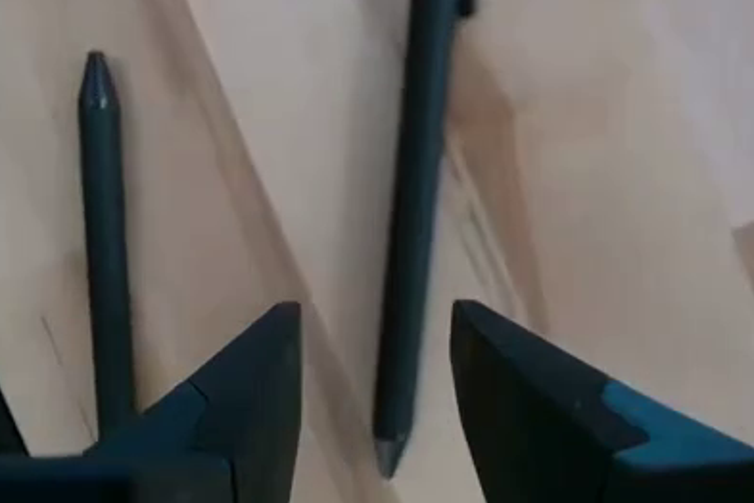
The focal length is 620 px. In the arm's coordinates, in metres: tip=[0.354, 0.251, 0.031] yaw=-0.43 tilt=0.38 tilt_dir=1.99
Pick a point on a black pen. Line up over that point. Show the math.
Black pen: at (413, 198)
Going straight down, the gripper lands at: (406, 295)
Gap right in the picture ≈ 0.002 m
Gap up in the picture ≈ 0.021 m
Picture right, in the arm's axes = (cos(yaw), sin(yaw)) = (cos(-0.43), sin(-0.43)) = (0.909, -0.417)
Picture up, in the arm's axes = (-sin(yaw), cos(yaw)) = (0.417, 0.909)
Move = gap right × picture right + gap up × picture up = 0.002 × (0.909, -0.417) + 0.021 × (0.417, 0.909) = (0.011, 0.018) m
Goal = tip + move = (0.354, 0.251) + (0.011, 0.018) = (0.365, 0.269) m
Distance to move = √(0.011² + 0.018²) = 0.021 m
Lined up to begin with (within 0.02 m)? 0.021 ≥ 0.02, so no
